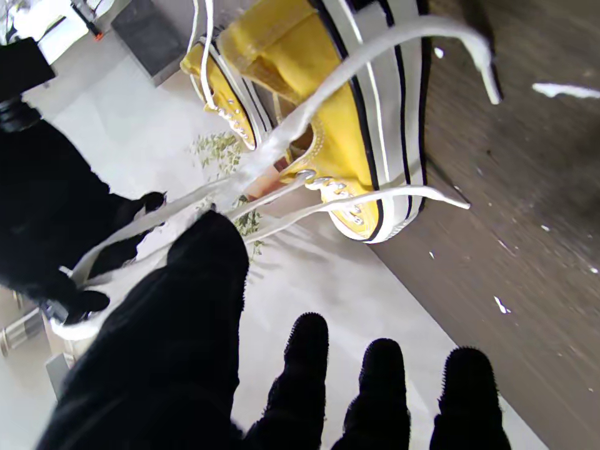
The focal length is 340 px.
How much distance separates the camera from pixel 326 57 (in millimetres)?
135

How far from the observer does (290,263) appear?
1.817 ft

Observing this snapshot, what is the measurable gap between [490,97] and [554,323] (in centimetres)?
14.2

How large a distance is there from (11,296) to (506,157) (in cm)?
86.6

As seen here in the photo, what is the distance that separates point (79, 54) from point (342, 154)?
0.884m

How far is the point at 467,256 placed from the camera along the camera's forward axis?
0.239 metres

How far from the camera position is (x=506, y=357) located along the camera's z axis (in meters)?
0.308

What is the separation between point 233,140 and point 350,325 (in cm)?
39.2

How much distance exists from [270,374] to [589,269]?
45.6 cm

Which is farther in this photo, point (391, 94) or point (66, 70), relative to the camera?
point (66, 70)

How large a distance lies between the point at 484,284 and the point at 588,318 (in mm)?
81

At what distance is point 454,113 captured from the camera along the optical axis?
6.01 inches

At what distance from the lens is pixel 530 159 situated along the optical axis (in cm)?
13.1

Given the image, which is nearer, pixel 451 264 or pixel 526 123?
pixel 526 123

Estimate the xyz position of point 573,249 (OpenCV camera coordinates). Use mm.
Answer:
(109, 10, 143)

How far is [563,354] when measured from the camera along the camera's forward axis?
21.0 centimetres

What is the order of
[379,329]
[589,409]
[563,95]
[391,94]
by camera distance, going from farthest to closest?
[379,329], [589,409], [391,94], [563,95]

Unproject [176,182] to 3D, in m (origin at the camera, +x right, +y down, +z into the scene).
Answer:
(-0.241, -0.082, 0.652)

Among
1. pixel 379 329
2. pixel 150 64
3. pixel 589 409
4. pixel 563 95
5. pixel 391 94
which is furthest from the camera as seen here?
pixel 150 64

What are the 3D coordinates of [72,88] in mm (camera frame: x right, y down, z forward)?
(-522, -312, 759)

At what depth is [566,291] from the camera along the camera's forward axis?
0.544ft

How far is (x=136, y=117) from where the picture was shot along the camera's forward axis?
70.5cm

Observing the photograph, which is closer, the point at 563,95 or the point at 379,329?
the point at 563,95
